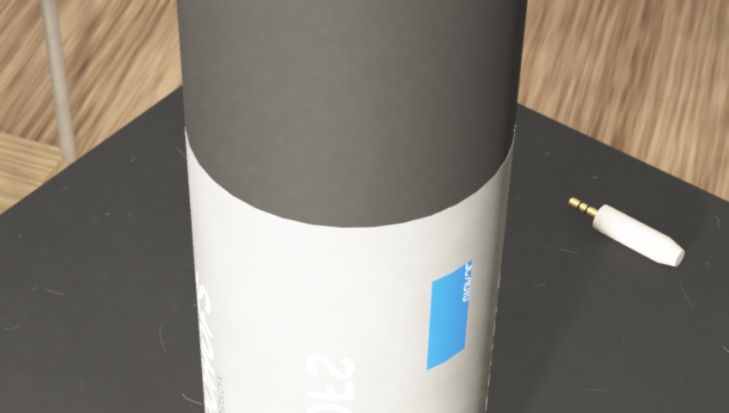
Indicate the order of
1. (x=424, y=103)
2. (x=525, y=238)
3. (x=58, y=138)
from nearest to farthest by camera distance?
1. (x=424, y=103)
2. (x=525, y=238)
3. (x=58, y=138)

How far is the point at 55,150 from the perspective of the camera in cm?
114.1

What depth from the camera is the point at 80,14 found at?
1271 mm

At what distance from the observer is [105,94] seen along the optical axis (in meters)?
1.20

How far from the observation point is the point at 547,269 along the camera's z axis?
2.043ft

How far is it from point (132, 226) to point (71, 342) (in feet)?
0.21

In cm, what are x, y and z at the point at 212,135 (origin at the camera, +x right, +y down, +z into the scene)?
(-3.8, -1.8, 41.1)

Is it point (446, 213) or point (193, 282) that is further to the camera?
point (193, 282)

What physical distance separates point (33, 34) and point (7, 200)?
0.20m

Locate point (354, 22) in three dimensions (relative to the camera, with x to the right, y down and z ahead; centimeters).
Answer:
(-0.2, -4.1, 36.8)

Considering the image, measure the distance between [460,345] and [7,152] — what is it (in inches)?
29.00

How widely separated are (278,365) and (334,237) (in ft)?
0.18

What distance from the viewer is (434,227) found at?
1.369ft

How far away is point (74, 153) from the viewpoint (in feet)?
3.74

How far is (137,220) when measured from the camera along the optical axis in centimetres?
63.9

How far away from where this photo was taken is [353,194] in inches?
15.84

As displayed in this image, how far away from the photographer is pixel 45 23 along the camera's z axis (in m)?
1.06

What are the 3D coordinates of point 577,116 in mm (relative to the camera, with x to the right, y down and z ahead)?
(153, -65, 1189)

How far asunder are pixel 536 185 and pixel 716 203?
71 millimetres

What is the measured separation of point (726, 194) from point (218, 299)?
0.74 m

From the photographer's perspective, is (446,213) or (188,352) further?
(188,352)

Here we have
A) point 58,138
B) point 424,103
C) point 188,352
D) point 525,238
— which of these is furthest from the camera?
point 58,138

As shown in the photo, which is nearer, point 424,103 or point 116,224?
point 424,103
